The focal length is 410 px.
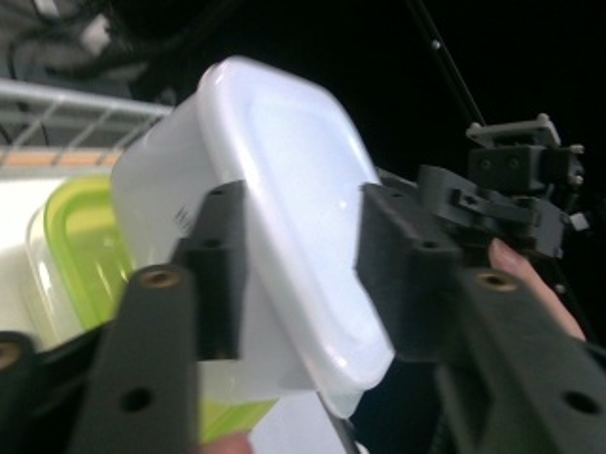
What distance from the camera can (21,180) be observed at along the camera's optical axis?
176mm

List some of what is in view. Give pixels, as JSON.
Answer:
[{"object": "white container", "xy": [292, 190]}]

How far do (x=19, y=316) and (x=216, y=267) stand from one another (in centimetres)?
12.1

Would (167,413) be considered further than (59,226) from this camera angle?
No

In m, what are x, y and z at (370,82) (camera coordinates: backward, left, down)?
(-1.307, -0.209, -0.456)

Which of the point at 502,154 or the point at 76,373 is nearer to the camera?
the point at 76,373

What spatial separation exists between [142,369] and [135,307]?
0.048 ft

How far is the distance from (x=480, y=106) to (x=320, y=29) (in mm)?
551

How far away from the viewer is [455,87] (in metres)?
1.23

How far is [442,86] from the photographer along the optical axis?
4.067ft

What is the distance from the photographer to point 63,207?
13.5 cm

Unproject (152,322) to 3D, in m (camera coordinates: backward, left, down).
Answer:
(-0.061, 0.023, 0.015)

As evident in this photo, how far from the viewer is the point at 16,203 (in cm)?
17.0

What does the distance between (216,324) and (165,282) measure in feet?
0.05

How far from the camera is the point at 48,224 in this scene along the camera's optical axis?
0.421 ft

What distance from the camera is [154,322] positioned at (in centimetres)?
6.1

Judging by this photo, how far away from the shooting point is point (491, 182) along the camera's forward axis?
0.990ft

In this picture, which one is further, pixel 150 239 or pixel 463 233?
pixel 463 233
